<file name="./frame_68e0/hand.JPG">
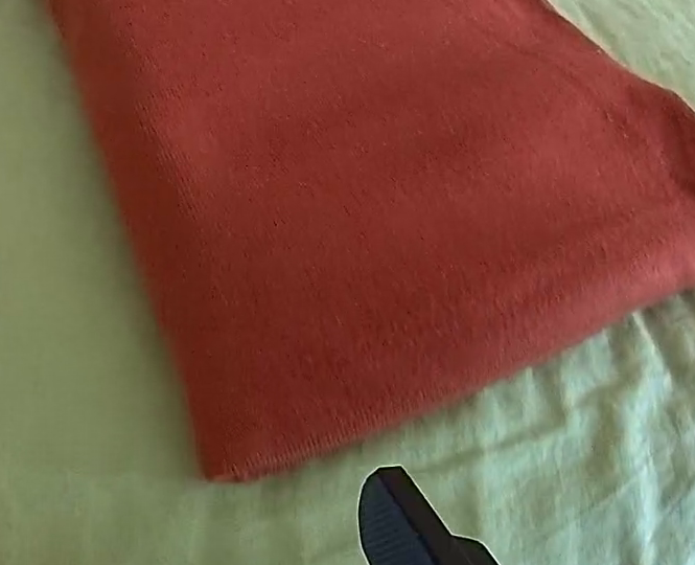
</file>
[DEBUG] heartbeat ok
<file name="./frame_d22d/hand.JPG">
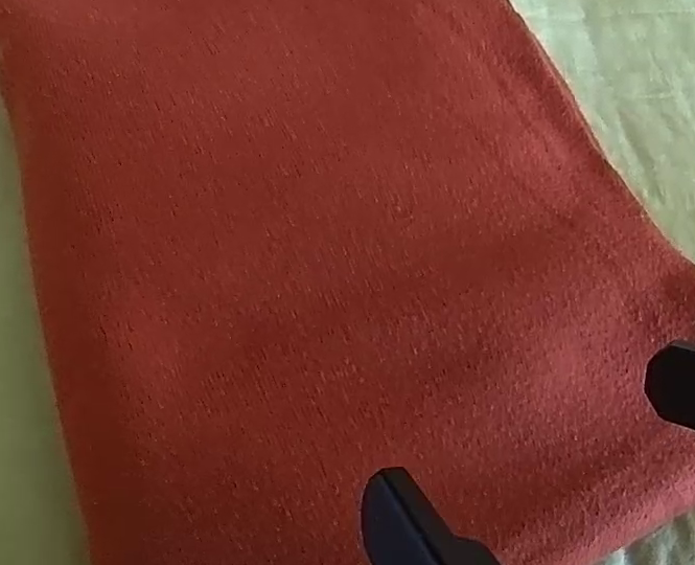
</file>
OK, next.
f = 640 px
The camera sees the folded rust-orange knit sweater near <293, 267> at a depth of 18cm.
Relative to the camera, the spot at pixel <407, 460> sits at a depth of 16cm.
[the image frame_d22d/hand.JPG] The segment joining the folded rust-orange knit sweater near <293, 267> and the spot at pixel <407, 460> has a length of 6cm.
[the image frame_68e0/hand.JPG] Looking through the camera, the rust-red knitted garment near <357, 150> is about 20cm away.
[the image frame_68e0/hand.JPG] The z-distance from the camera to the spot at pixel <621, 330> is 23cm.
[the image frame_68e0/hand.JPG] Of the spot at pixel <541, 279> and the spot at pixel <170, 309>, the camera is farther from the spot at pixel <541, 279>.
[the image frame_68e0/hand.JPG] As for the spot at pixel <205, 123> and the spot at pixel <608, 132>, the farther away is the spot at pixel <608, 132>.
